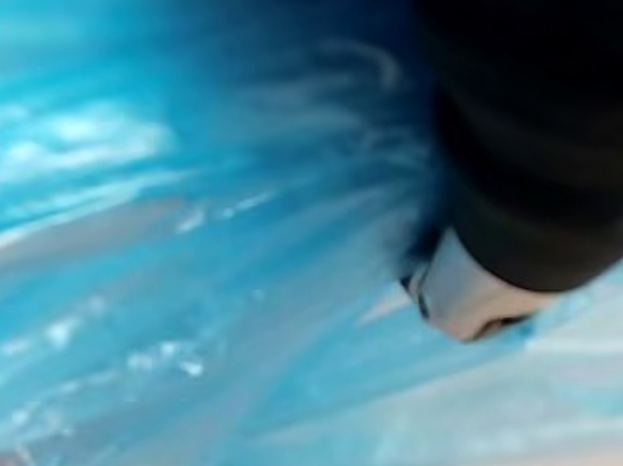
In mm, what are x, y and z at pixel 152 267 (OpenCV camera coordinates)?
(-35, 8, 123)

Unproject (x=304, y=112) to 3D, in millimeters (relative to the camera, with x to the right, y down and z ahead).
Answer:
(-1, -26, 116)

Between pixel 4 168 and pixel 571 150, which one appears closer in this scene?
pixel 571 150

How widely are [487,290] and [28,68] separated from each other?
10.1 cm

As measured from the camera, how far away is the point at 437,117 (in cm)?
9.8

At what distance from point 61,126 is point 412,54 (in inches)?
2.78

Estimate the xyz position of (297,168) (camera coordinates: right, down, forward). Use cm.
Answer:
(-0.3, -1.4, 12.0)

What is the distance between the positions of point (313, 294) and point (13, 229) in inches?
2.64

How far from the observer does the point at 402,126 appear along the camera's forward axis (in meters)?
0.116

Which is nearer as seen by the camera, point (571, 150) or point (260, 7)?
point (571, 150)

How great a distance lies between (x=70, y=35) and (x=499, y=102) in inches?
3.29

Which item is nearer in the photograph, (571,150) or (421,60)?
(571,150)

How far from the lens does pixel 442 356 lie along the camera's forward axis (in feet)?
0.573

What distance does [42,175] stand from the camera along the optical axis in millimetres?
109

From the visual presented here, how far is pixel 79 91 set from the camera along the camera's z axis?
111 mm

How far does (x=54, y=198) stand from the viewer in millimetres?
111

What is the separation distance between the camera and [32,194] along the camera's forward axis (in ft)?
0.360

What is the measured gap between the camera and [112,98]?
11.2cm

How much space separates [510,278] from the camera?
104 mm

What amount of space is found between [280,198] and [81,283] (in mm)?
47

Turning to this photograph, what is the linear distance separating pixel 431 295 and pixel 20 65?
0.098 m
